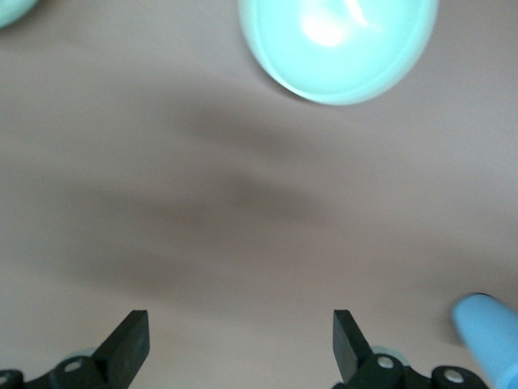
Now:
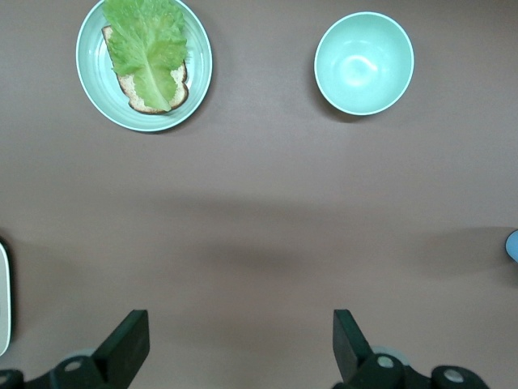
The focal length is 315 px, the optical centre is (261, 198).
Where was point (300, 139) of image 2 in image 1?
[218, 112]
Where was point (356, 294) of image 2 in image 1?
[258, 328]
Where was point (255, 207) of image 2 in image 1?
[134, 198]
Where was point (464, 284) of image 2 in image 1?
[391, 338]
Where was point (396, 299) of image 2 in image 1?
[306, 340]
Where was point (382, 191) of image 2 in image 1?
[323, 214]
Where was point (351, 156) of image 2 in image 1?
[291, 156]
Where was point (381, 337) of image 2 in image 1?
[278, 374]
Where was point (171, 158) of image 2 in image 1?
out of view
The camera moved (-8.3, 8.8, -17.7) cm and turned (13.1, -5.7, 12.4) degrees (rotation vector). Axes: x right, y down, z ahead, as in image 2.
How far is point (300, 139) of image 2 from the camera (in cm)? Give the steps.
In image 1: (218, 112)
Lens distortion: small
With the camera's turn undone = (218, 112) rotated by (-13.1, 5.7, -12.4) degrees = (241, 193)
Disparity in x = 241 - 300 = -59 px
Pixels from centre = 241 - 261 = -20 px
Depth = (focal length × move right - pixels from centre × move ahead) / disparity = (315 × (-8.3) - (-20) × (-17.7)) / (-59) = (-2614.5 - 354) / (-59) = -2968.5 / (-59) = 50.3 cm
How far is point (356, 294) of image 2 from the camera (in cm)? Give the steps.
In image 1: (258, 328)
Lens distortion: small
With the camera's turn undone = (258, 328) rotated by (-13.1, 5.7, -12.4) degrees = (332, 418)
Disparity in y = 418 - 294 = 124 px
Pixels from centre = 418 - 198 = 220 px
Depth = (focal length × move down - pixels from centre × move ahead) / disparity = (315 × 8.8 - 220 × (-17.7)) / 124 = (2772 - (-3894)) / 124 = 6666 / 124 = 53.8 cm
